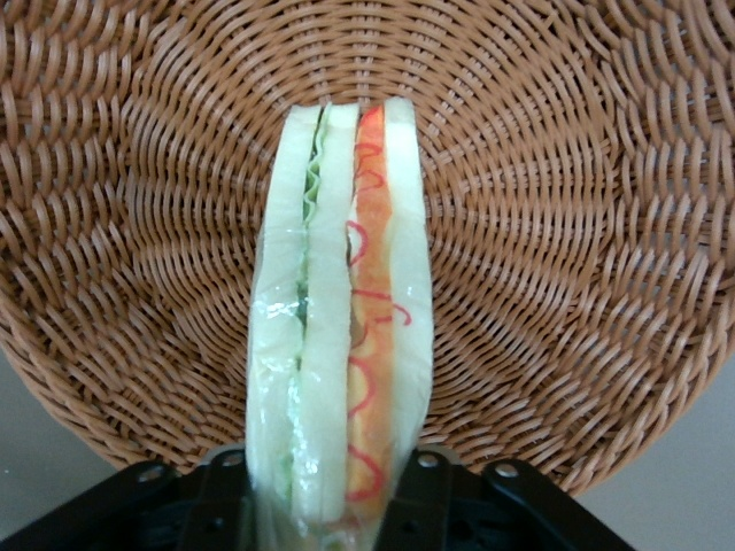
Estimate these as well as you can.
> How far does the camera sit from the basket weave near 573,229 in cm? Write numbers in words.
Twenty centimetres.
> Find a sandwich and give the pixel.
345,310
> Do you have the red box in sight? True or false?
False.
